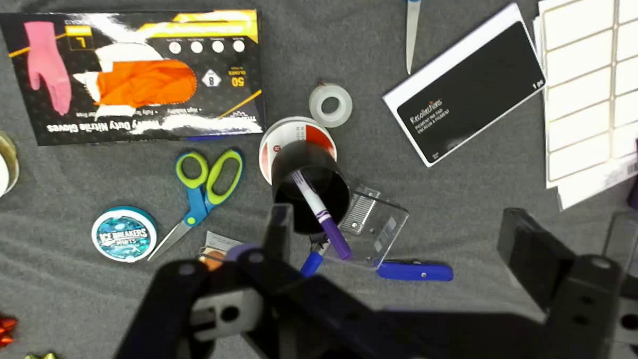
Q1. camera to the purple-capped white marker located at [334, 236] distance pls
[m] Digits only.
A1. 0.39

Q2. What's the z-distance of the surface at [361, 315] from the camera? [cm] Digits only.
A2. 8

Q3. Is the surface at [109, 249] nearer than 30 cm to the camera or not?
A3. No

